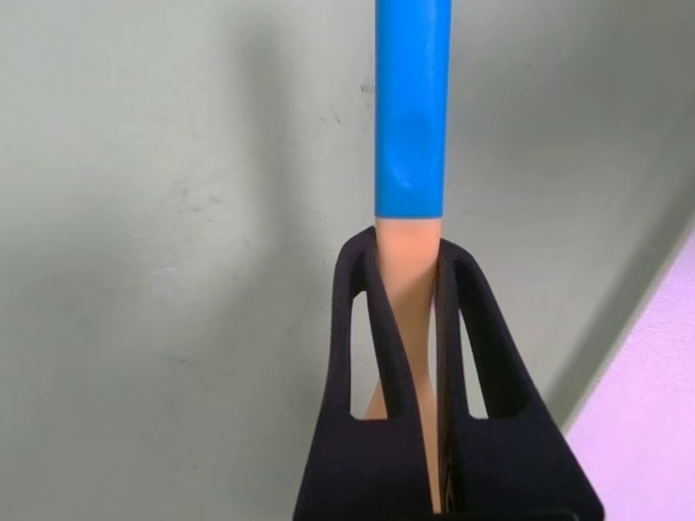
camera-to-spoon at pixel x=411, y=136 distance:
115 mm
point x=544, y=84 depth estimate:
175 mm
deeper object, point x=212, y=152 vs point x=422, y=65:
point x=212, y=152
